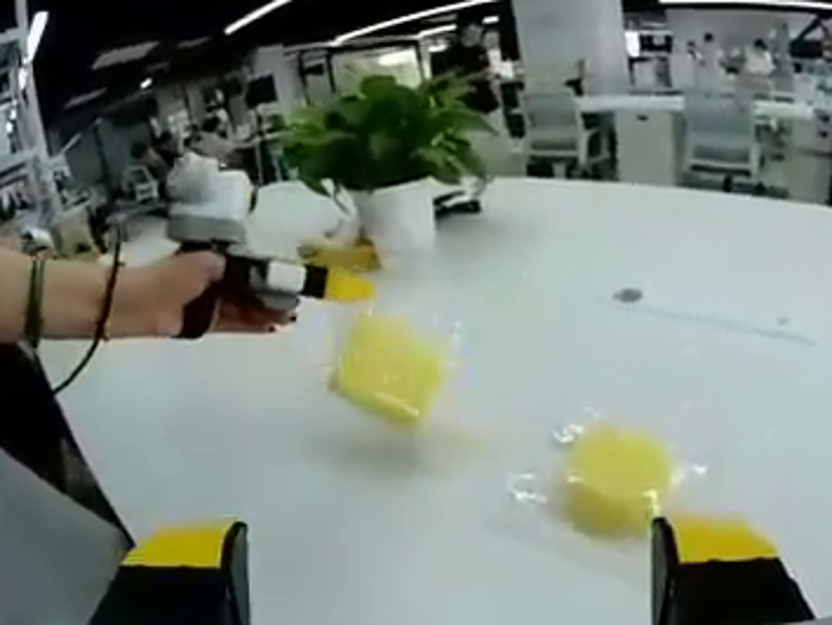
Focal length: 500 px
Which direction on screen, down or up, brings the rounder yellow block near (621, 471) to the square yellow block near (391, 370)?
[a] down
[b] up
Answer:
[b]
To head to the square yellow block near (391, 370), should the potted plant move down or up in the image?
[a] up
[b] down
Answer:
[b]
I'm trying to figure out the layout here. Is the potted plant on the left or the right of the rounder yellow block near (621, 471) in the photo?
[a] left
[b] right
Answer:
[a]
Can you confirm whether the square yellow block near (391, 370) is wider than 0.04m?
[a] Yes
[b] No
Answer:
[a]
